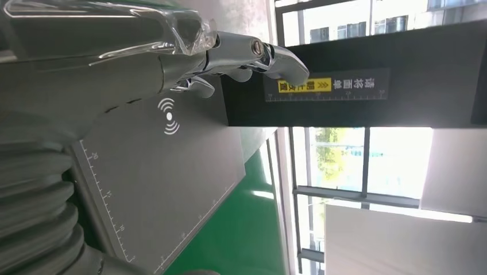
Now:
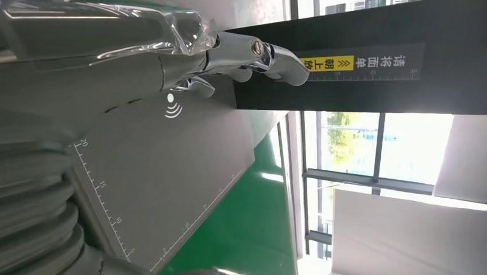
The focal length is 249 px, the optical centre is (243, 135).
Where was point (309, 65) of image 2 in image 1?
[293, 86]
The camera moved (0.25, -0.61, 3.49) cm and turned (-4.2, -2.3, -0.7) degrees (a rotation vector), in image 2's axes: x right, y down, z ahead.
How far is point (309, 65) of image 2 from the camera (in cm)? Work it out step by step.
In image 1: (293, 86)
Lens distortion: small
Corrected for the turn = (293, 86) rotated by (4.2, 2.3, 0.7) degrees = (305, 67)
Shift in x = 305 - 309 = -4 px, too small to triangulate
Estimated depth ~ 35.5 cm
